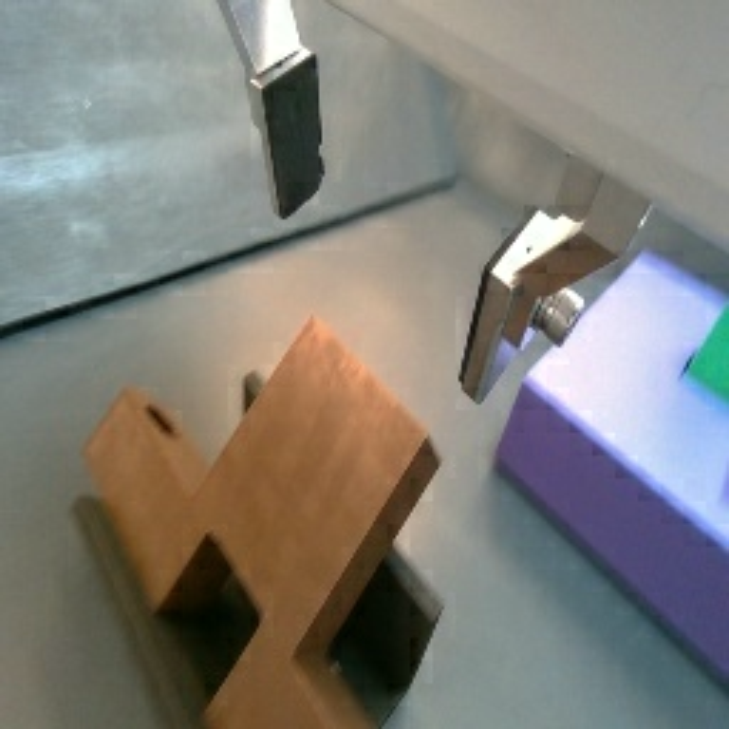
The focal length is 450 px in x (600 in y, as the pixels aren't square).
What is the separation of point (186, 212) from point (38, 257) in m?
0.102

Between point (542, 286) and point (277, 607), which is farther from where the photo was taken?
point (277, 607)

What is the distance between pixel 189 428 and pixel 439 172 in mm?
410

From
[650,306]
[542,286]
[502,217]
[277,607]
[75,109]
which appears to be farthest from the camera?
[502,217]

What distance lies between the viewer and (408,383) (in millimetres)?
314

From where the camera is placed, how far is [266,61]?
135 mm

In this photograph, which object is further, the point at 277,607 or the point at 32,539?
the point at 32,539

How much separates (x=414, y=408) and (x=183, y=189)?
220 mm

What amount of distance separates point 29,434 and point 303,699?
19.1 centimetres

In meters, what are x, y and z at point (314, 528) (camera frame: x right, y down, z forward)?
(-0.014, 0.042, 0.150)

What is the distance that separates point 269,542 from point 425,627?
0.201 ft

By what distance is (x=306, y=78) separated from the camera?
14.3cm

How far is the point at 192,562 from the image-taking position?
0.536 feet

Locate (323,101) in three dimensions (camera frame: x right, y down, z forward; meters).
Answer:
(-0.034, -0.201, 0.451)

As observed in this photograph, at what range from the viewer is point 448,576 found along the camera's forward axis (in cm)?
22.6

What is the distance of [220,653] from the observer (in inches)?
6.84

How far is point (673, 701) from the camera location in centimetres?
20.6

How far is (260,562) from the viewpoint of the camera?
5.99 inches

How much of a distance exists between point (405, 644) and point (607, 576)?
0.140 meters

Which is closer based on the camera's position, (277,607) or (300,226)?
(277,607)

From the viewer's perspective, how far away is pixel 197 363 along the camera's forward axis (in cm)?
28.9

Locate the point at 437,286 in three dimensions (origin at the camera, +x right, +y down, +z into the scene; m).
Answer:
(0.073, -0.053, 0.404)

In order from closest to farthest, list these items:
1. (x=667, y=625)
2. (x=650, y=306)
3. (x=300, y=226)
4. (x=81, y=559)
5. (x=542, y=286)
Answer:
(x=542, y=286) < (x=81, y=559) < (x=667, y=625) < (x=650, y=306) < (x=300, y=226)
